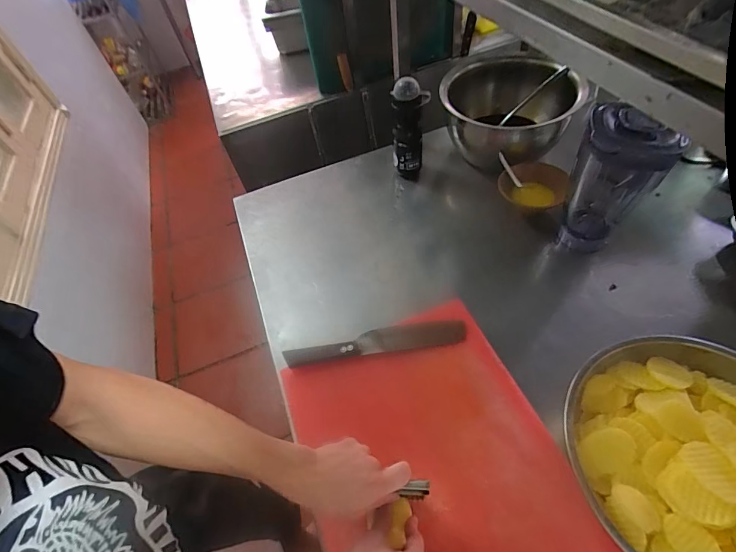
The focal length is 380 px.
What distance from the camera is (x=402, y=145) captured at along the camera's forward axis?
944 millimetres

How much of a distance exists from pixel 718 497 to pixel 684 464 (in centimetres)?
3.9

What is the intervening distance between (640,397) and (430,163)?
2.627 feet

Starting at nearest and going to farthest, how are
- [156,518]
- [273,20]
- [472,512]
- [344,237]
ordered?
[156,518], [472,512], [344,237], [273,20]

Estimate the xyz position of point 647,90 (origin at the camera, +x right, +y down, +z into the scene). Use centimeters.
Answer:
(27.2, -18.1, 36.9)

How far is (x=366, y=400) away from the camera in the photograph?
0.637 m

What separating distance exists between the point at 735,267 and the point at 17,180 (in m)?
2.225

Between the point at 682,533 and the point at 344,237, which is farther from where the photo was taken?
the point at 344,237

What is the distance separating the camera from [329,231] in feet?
3.000

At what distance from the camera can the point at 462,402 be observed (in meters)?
0.608

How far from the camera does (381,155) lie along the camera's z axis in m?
1.082

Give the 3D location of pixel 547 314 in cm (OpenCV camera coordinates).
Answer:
(34.6, 7.5, 73.2)

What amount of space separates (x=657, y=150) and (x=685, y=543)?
1.778ft

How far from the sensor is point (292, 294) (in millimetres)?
800

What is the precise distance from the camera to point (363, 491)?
428 mm

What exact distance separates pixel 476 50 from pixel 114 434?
1914mm

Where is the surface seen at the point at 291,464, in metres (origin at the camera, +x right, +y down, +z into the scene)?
(-0.084, 0.207, 0.415)

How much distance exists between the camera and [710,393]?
1.695ft

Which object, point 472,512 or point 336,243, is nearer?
point 472,512

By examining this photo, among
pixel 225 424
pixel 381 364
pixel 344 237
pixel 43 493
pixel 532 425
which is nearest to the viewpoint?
pixel 43 493

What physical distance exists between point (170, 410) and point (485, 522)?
426 millimetres

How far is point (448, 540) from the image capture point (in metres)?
0.503

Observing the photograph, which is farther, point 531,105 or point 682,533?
point 531,105
